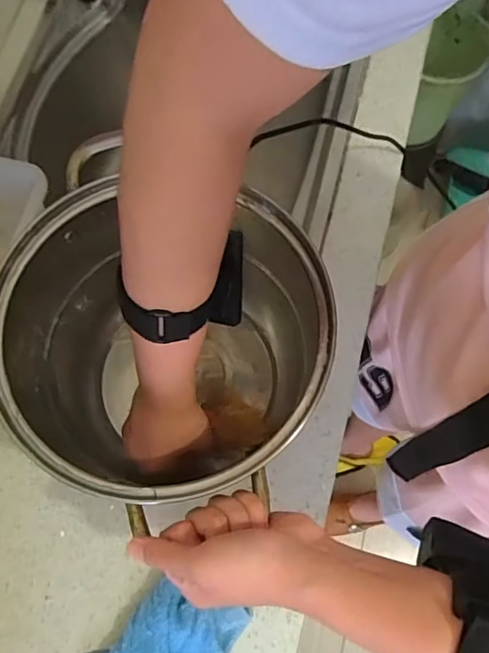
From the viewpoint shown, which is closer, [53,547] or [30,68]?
[53,547]

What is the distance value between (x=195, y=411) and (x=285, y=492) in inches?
5.72

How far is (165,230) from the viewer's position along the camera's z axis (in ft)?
0.929

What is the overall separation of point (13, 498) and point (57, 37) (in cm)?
57.4

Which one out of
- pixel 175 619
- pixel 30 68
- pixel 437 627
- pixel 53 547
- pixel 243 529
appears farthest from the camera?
pixel 30 68

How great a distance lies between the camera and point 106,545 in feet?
1.518

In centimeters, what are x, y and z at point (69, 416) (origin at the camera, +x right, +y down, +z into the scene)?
(-15.2, 7.9, 42.6)

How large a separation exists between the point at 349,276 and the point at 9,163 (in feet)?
1.225

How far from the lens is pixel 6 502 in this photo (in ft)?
1.569

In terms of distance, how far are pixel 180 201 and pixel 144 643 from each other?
0.371 metres

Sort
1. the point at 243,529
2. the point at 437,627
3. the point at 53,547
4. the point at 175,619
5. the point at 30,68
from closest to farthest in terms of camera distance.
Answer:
the point at 437,627
the point at 243,529
the point at 175,619
the point at 53,547
the point at 30,68

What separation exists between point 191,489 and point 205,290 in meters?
0.133

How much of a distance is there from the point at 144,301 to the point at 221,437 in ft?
0.608

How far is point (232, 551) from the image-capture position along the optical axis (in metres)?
0.281

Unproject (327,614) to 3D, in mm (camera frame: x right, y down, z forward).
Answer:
(46, 159, 263)

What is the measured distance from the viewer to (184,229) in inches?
11.30

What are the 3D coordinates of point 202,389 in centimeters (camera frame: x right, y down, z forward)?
(-4.2, 6.5, 50.4)

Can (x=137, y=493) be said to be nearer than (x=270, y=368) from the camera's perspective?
Yes

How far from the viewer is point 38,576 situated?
1.490 feet

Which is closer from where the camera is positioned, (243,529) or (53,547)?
(243,529)

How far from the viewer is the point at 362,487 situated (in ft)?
3.781

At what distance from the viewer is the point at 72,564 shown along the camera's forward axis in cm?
45.9

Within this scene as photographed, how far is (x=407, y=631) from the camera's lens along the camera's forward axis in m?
0.248
